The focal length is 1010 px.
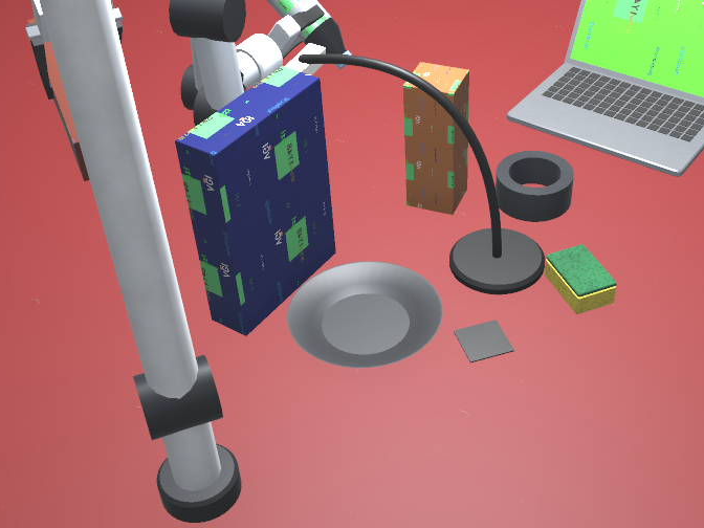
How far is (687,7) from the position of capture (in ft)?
5.35

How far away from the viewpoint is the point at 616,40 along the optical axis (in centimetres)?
170.7

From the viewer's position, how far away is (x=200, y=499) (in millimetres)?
1070

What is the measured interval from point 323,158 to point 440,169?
0.659 feet

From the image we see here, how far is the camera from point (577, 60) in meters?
1.75

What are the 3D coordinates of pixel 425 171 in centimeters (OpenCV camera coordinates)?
(10.6, -13.3, 144.1)

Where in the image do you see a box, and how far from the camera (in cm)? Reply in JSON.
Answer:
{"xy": [260, 197], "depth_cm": 122.4}

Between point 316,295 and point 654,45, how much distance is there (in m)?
0.76

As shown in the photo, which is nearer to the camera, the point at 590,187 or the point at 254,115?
the point at 254,115

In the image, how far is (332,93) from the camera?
175.3 centimetres

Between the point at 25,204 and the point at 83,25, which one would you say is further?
the point at 25,204

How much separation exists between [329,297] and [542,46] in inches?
30.20

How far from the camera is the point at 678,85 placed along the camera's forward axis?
5.445 ft

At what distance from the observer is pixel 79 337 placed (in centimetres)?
132.2

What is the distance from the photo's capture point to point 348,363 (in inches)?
48.44

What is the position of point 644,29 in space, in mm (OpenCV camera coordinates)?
(491, -393, 1676)

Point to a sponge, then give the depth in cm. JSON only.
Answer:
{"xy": [579, 279], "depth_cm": 129.4}

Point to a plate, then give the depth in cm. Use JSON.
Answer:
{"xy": [365, 314], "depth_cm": 131.6}

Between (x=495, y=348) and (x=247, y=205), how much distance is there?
1.159ft
